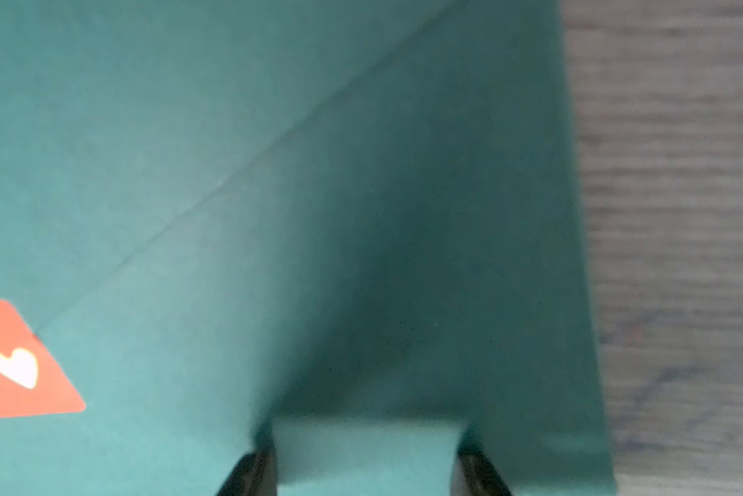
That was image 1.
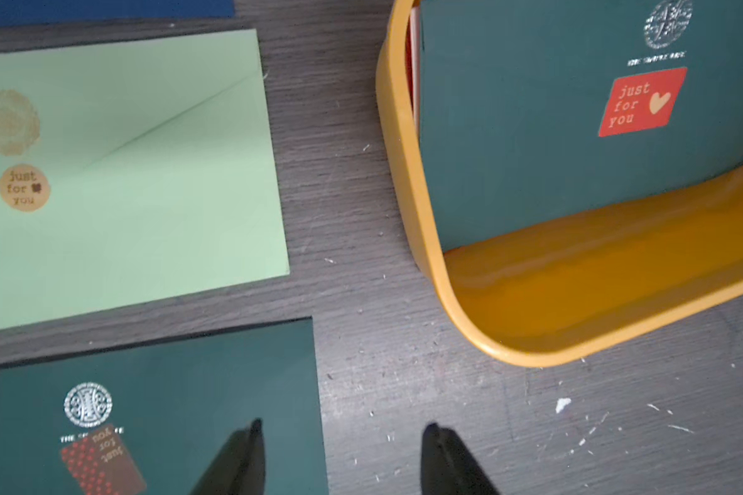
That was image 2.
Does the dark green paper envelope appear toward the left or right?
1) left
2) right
2
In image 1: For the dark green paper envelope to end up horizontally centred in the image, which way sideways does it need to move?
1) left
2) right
2
